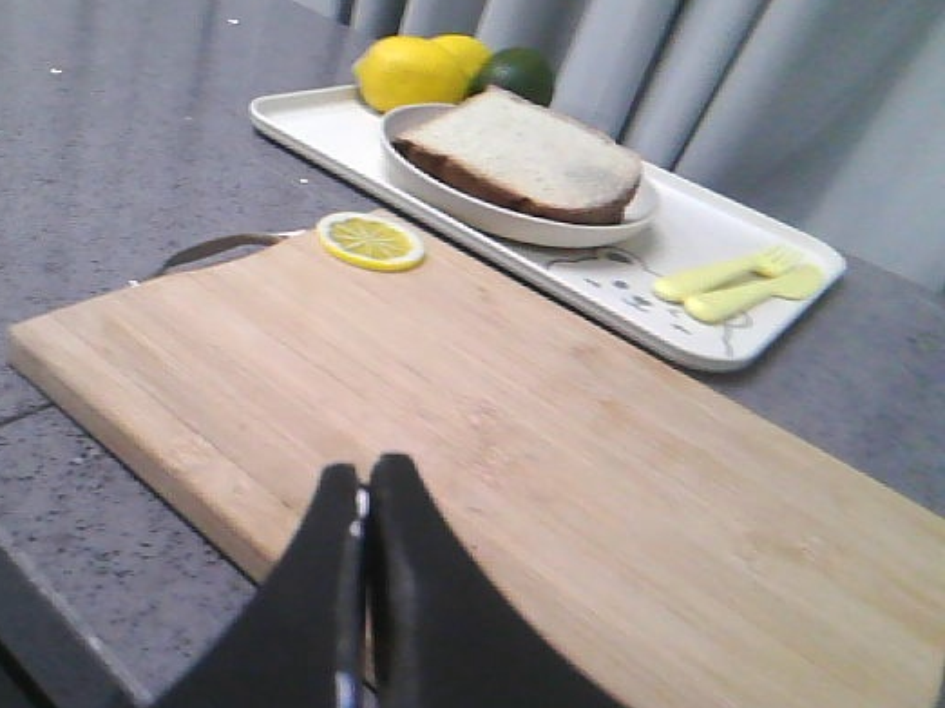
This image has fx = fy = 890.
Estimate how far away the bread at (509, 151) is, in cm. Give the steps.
True span ~ 13.6 cm
Edges: (434, 119), (627, 202)
Span in the image = sqrt((627 - 434)**2 + (202 - 119)**2) = 210 px
Distance = focal length * true span / span in the image = 890 * 13.6 / 210 = 57.6 cm
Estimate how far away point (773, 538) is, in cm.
33.6
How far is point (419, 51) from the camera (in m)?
0.685
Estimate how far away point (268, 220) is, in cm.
51.3
